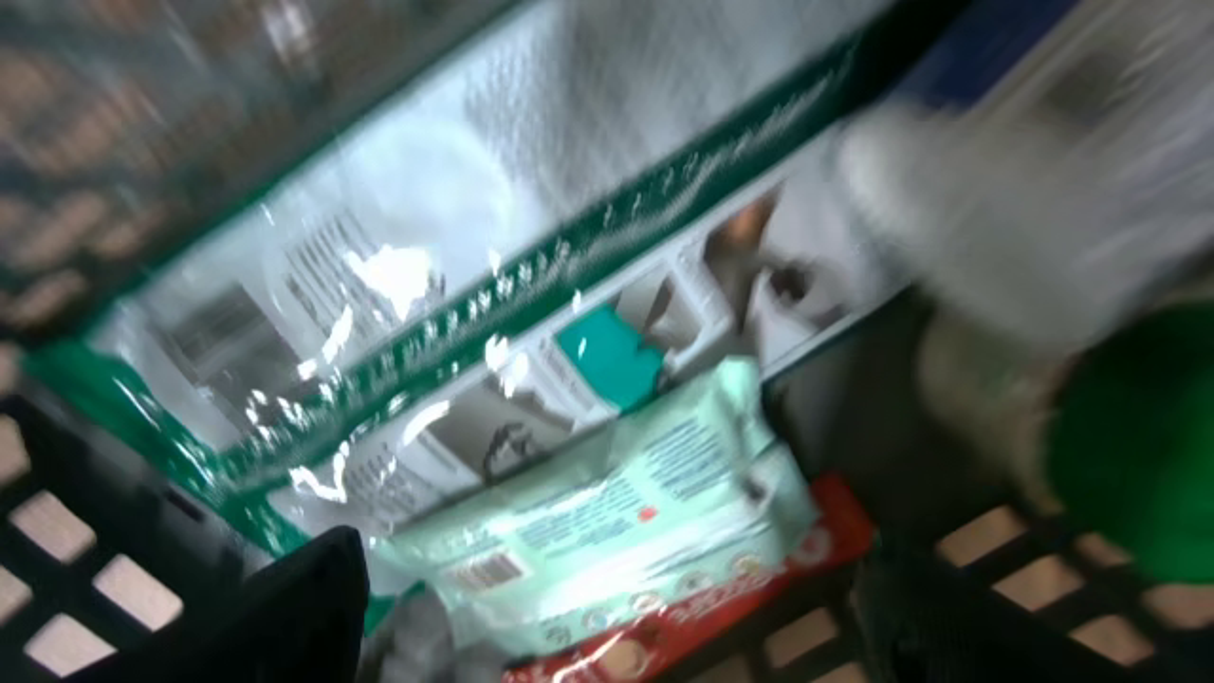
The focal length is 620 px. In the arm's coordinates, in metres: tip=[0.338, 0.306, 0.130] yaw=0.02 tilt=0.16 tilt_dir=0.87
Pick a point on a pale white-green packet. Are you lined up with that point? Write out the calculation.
Pale white-green packet: pixel (664, 509)
Going straight down, the gripper lands at: (576, 350)
Error right in the picture ≈ 0.027 m
Error up in the picture ≈ -0.050 m
Picture right, in the arm's axes = (cos(yaw), sin(yaw)) = (cos(0.02), sin(0.02)) = (1.000, 0.020)
Picture up, in the arm's axes = (-sin(yaw), cos(yaw)) = (-0.020, 1.000)
Move = error right × picture right + error up × picture up = 0.027 × (1.000, 0.020) + (-0.050) × (-0.020, 1.000) = (0.028, -0.049) m
Target = tip + move = (0.338, 0.306) + (0.028, -0.049) = (0.366, 0.257) m
Length of the move = √(0.028² + (-0.049)²) = 0.056 m
Lined up (within 0.02 m)? 0.056 ≥ 0.02, so no
